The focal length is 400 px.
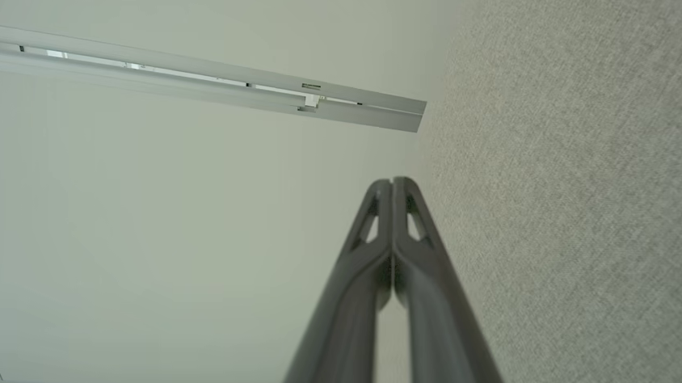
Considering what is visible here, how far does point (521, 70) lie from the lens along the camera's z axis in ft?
0.750

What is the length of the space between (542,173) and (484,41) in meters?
0.135

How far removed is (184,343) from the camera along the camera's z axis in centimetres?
116.0

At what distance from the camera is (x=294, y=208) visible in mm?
919

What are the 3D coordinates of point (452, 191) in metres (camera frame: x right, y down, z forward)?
(0.087, 0.000, 0.305)

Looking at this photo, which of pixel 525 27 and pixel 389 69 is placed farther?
pixel 389 69

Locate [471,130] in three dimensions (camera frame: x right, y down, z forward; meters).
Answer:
(0.097, -0.045, 0.286)

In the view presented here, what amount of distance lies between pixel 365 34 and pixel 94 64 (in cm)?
47.9

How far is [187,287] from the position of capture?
40.69 inches

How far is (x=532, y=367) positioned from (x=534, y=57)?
6.56 inches

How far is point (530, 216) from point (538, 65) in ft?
0.283

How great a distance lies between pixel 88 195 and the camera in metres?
0.863

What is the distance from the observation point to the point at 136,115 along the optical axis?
0.769 m

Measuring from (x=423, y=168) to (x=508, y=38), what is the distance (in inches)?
6.18

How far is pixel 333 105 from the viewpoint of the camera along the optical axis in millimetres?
779

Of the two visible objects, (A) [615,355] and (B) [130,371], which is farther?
(B) [130,371]

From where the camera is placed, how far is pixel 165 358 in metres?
1.191

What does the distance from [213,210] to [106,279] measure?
1.084 feet

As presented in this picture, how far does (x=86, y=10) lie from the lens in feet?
2.201

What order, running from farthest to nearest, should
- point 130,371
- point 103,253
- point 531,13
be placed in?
point 130,371 → point 103,253 → point 531,13

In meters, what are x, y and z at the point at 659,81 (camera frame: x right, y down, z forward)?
(0.122, -0.042, 0.137)

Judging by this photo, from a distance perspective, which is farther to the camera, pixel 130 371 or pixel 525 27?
pixel 130 371

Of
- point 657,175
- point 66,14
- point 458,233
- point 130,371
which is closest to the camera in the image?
point 657,175
